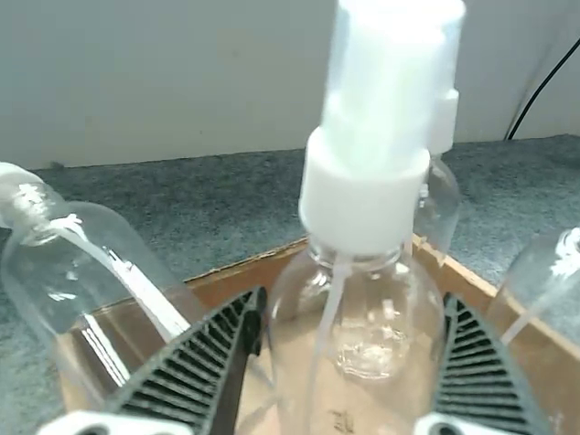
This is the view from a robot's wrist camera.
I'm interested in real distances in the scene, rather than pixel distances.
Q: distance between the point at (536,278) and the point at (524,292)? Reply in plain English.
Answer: My estimate is 0.6 centimeters.
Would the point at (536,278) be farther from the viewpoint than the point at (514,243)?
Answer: No
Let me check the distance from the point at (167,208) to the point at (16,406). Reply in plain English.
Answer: They're about 14.6 centimeters apart.
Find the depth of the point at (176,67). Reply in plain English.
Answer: 31.1 centimeters.
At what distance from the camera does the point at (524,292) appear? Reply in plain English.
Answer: Its depth is about 11.3 centimeters.
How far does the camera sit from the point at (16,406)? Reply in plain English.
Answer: Its depth is about 16.4 centimeters.
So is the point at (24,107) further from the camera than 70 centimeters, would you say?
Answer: No
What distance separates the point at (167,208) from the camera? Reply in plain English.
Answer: Estimated at 28.4 centimeters.
